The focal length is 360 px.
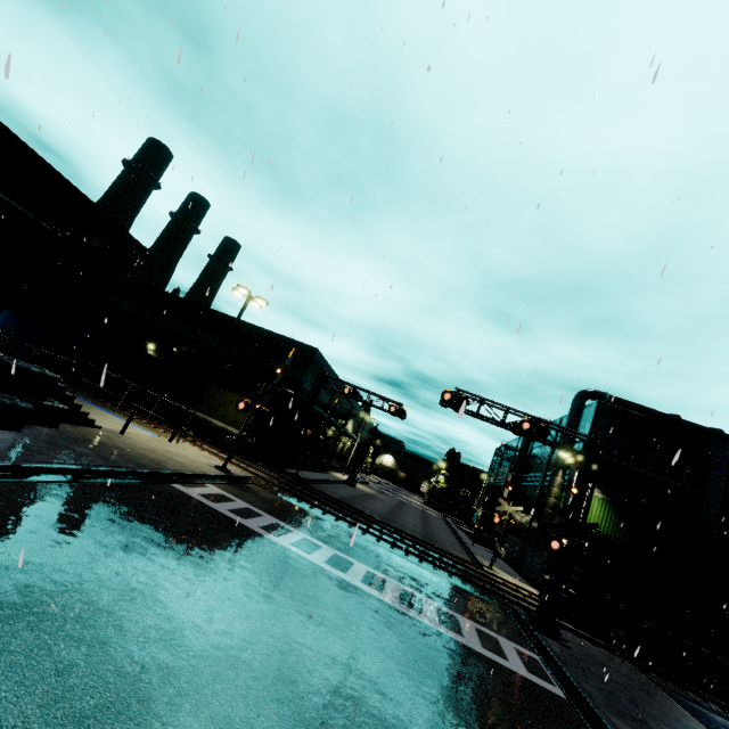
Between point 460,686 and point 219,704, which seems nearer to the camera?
point 219,704

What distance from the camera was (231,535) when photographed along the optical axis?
11.4 metres

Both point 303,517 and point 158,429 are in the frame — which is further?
point 158,429

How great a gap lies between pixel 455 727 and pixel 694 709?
15.7 meters

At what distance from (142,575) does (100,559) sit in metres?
0.85

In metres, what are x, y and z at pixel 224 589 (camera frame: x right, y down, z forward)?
(-3.07, 4.96, 8.03)

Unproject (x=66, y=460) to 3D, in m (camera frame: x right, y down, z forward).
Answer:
(-8.77, 2.83, 10.73)

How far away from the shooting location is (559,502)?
29.2 m

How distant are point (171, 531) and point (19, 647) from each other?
17.9ft

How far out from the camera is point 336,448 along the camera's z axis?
179 feet

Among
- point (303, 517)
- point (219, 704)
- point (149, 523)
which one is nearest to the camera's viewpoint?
point (219, 704)

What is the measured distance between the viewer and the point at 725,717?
1526 centimetres

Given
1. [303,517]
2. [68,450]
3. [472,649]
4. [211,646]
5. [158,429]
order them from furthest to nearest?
1. [158,429]
2. [303,517]
3. [68,450]
4. [472,649]
5. [211,646]

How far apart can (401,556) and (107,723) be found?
16670 mm

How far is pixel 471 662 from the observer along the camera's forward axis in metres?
9.94

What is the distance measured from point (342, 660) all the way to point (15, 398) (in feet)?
40.2

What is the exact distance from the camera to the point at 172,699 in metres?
4.73

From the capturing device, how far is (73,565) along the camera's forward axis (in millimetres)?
6547

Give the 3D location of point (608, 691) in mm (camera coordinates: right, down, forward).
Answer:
(7787, 10437, 11617)

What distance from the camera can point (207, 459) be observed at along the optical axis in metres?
20.7

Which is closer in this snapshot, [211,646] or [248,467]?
[211,646]

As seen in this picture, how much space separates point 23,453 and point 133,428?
1149 cm

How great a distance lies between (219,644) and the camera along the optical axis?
20.3 ft
